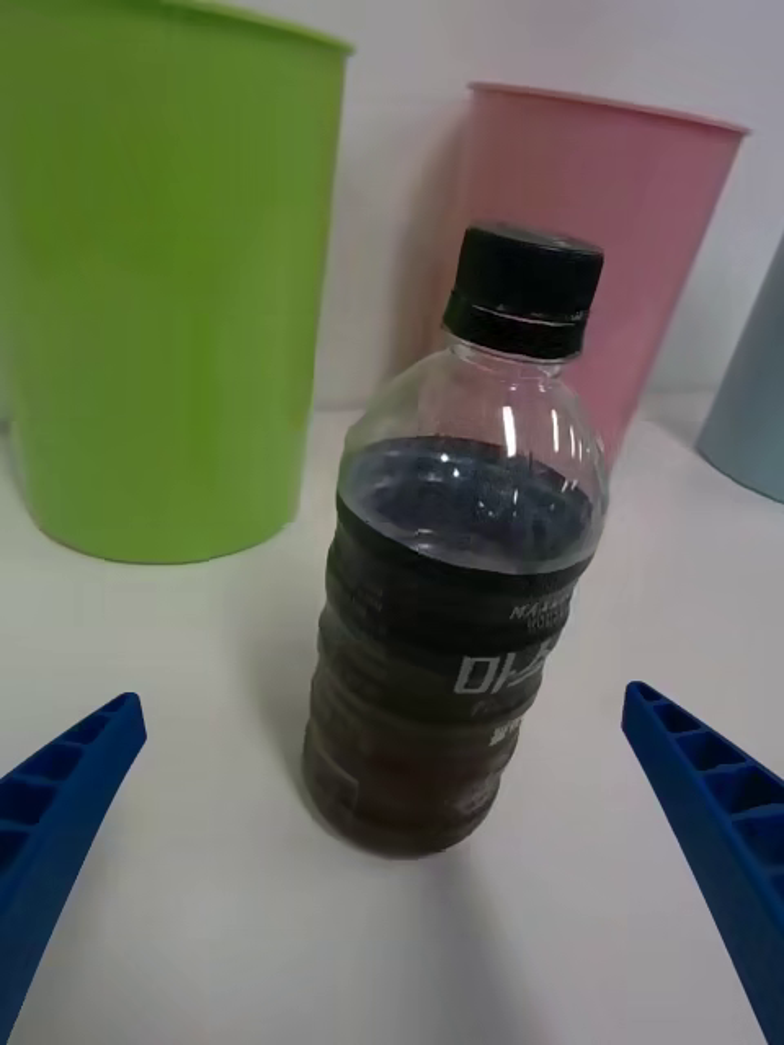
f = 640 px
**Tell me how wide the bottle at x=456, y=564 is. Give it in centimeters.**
6.1 cm

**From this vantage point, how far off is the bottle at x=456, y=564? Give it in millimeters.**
141 mm

